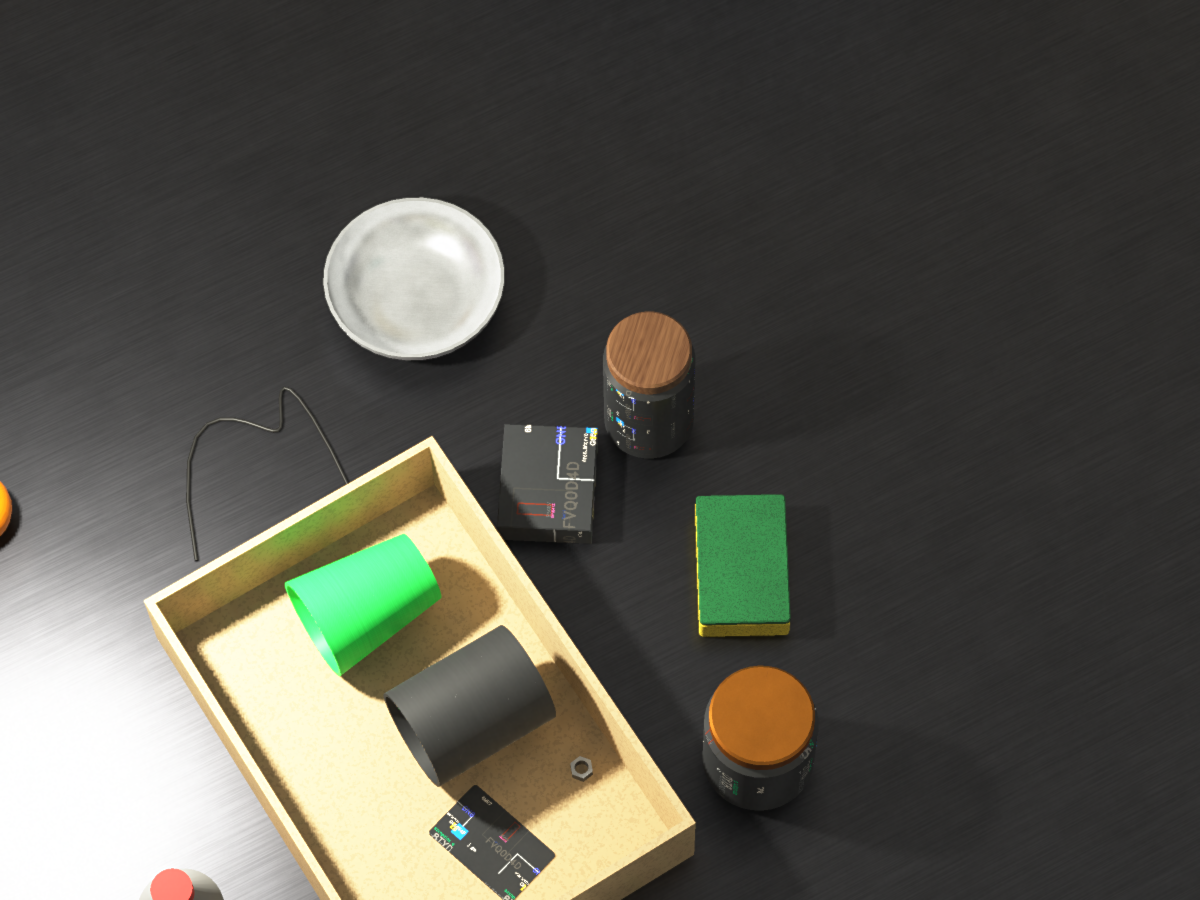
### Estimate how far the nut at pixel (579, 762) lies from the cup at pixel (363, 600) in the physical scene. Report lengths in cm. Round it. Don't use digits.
twenty-one centimetres

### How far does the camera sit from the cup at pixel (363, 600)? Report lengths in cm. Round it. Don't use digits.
two hundred fifty-nine centimetres

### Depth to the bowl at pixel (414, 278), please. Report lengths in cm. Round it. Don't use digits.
two hundred seventy-nine centimetres

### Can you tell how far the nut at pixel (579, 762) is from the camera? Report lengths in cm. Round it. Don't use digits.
two hundred sixty centimetres

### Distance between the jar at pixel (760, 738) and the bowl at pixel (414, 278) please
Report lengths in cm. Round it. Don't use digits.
fifty-three centimetres

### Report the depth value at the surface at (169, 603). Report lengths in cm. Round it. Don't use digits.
two hundred sixty-one centimetres

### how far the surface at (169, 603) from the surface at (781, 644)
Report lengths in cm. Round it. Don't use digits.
forty-eight centimetres

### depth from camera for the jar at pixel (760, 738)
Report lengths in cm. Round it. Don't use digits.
two hundred fifty-one centimetres

